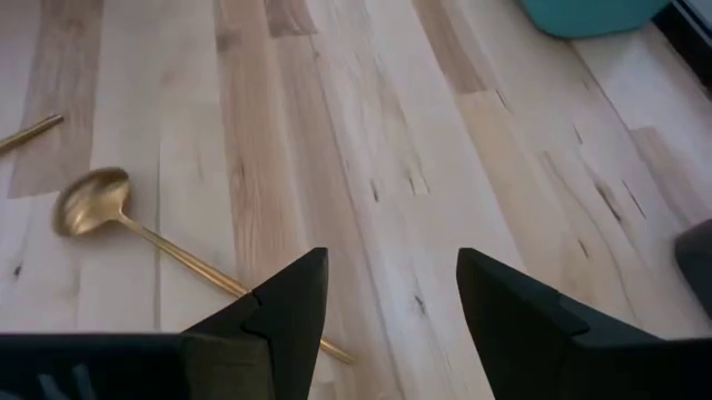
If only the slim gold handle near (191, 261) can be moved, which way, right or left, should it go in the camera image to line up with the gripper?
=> Right
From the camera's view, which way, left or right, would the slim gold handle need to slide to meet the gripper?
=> Right
